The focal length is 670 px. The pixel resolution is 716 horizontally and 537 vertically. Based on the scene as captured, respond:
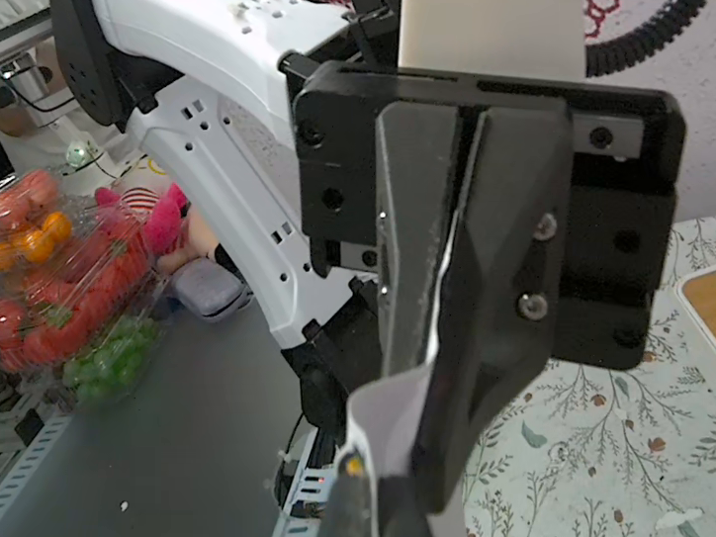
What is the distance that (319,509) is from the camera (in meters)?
0.58

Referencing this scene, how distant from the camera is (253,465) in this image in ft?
2.14

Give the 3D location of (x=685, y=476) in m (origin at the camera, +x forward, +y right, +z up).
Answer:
(0.477, 0.224, -0.127)

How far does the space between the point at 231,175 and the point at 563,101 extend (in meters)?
0.33

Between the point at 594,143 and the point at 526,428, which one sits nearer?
the point at 594,143

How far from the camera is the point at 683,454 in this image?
48.9 cm

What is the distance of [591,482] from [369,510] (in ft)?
1.50

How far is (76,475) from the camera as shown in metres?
0.74

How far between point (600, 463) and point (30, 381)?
625 millimetres

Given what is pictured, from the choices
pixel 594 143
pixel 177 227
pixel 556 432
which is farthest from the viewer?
pixel 177 227

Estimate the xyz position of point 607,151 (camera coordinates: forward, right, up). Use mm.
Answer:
(150, 58, 26)

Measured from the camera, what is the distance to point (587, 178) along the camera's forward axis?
15.5cm

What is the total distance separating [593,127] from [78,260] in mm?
757

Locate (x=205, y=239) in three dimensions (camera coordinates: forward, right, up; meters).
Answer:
(0.953, -0.214, 0.045)

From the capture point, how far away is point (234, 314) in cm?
86.4

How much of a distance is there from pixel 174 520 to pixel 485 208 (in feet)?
1.89

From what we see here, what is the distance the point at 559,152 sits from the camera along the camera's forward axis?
0.462 ft

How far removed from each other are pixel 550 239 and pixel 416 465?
6.0 centimetres

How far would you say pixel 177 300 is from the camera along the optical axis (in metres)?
0.93

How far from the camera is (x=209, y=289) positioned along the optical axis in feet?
2.92

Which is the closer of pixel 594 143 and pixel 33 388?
pixel 594 143

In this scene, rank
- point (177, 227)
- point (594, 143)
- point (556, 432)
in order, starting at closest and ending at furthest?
1. point (594, 143)
2. point (556, 432)
3. point (177, 227)

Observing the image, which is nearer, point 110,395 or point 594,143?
point 594,143
